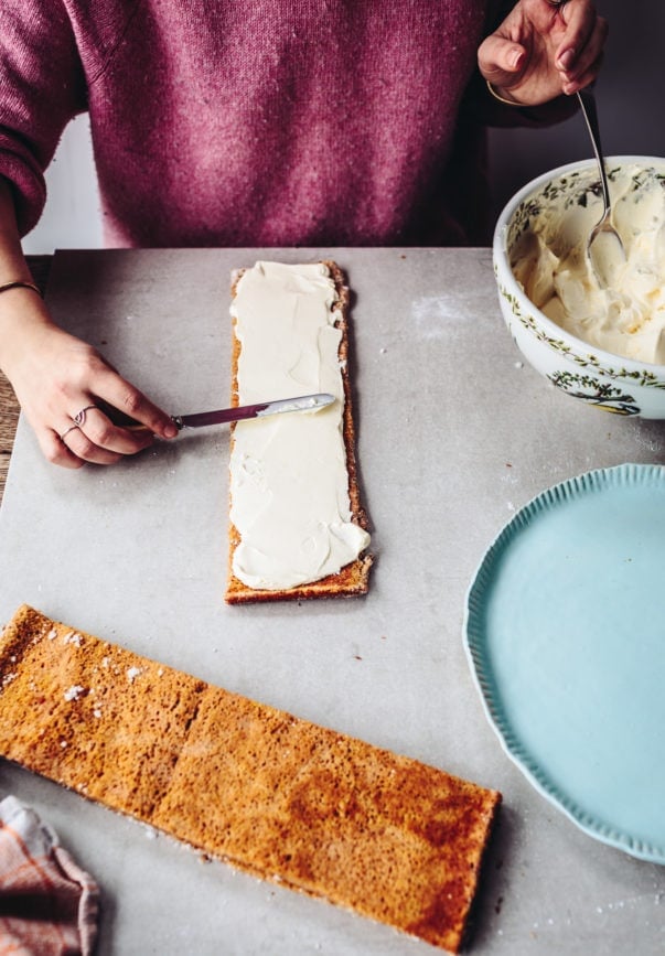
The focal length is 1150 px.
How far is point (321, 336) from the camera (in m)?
0.886
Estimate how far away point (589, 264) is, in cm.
85.0
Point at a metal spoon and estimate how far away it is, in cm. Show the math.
Position in the image: (601, 233)
Edges: (588, 89), (608, 283)
Span in the image = sqrt((608 - 588)^2 + (283 - 89)^2) = 195 px
Real span: about 14.6 cm
Depth = focal length * real span / span in the image = 1150 * 14.6 / 195 = 86.1 cm
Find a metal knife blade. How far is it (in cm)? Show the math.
Position in the image: (255, 410)
Edges: (174, 422), (334, 398)
Span in the image = sqrt((334 - 174)^2 + (422 - 398)^2) = 162 px
Real span: about 11.8 cm
Depth = focal length * real span / span in the image = 1150 * 11.8 / 162 = 83.8 cm
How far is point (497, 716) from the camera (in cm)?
72.5
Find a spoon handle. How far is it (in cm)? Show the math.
Position in the image: (594, 137)
Edges: (585, 89), (609, 207)
Span in the image = sqrt((609 - 585)^2 + (207 - 89)^2) = 120 px
Real span: about 8.8 cm
Depth = focal length * real span / span in the image = 1150 * 8.8 / 120 = 84.3 cm
